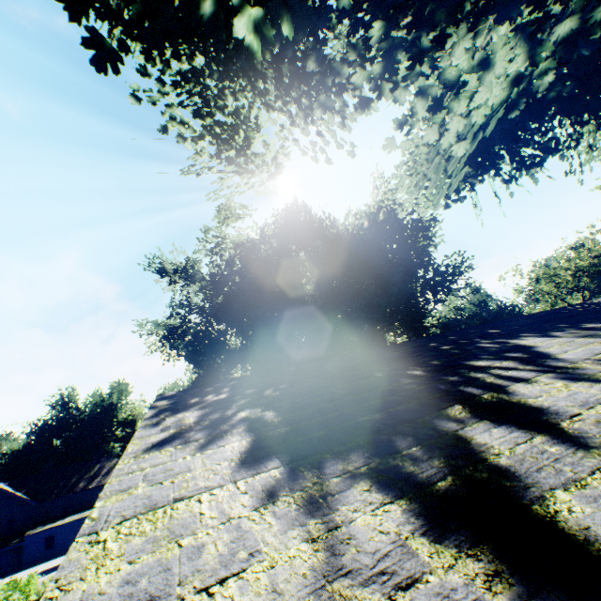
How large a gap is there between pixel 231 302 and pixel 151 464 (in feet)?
73.0

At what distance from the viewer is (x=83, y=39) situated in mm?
3541

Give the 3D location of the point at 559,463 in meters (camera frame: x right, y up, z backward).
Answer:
(1.18, -0.74, -1.37)

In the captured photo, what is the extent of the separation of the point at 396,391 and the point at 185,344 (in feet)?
72.4

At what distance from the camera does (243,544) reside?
1.20 meters

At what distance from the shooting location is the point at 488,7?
407cm

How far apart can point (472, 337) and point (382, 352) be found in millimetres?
2047

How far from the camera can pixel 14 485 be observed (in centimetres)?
4612

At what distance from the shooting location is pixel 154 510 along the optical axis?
1.58m

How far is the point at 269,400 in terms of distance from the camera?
383cm

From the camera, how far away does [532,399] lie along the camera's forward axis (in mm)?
2242

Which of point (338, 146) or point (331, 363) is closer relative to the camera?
point (331, 363)

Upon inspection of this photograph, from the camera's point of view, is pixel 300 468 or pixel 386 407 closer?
pixel 300 468

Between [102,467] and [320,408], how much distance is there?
64.4 metres

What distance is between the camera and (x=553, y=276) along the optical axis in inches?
1957

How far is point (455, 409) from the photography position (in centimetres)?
231

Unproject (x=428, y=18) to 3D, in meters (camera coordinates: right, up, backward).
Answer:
(1.84, 4.06, -4.32)

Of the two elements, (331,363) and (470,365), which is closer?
(470,365)

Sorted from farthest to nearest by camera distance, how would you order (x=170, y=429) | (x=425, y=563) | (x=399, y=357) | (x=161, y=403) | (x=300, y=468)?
1. (x=399, y=357)
2. (x=161, y=403)
3. (x=170, y=429)
4. (x=300, y=468)
5. (x=425, y=563)

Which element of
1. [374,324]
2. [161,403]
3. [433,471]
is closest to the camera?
[433,471]

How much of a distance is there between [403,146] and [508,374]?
180 inches

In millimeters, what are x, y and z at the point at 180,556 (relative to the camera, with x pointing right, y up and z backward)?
(-474, -1013, -1189)

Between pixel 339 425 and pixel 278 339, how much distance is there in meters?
21.2
